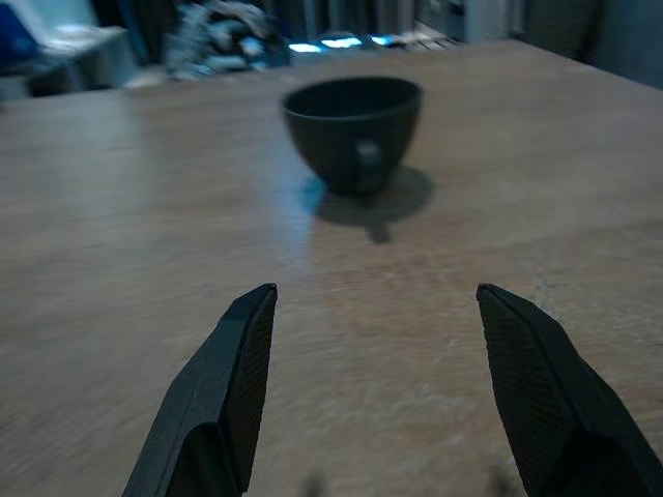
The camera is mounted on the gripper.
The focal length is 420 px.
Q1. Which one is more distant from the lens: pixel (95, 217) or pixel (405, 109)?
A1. pixel (95, 217)

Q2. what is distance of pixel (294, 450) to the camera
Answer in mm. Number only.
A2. 162

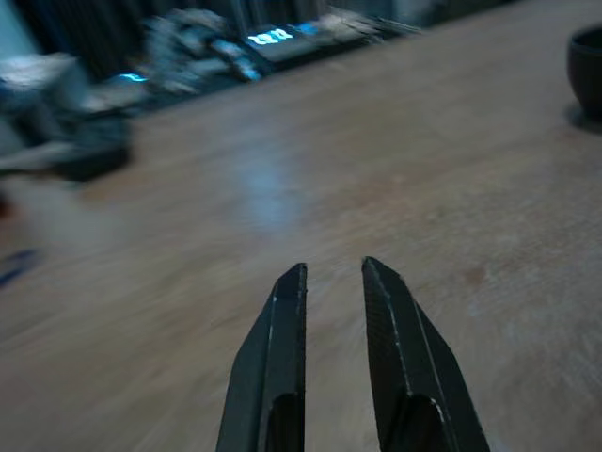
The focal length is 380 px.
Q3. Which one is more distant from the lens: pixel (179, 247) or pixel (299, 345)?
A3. pixel (179, 247)

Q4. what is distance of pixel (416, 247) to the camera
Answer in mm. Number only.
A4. 250

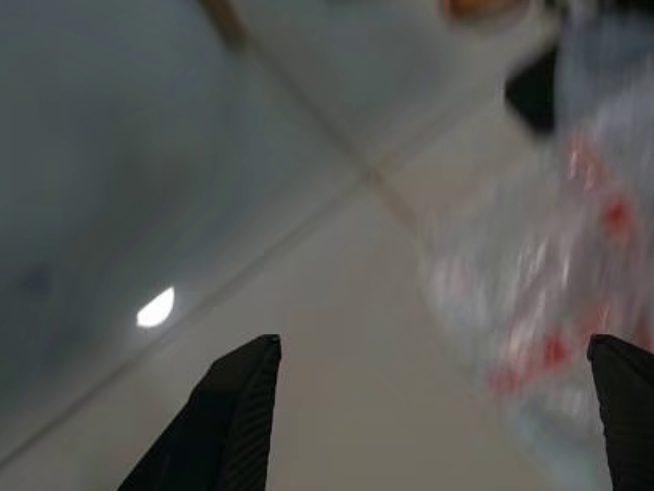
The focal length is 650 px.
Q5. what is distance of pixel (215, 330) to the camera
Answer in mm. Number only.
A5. 733

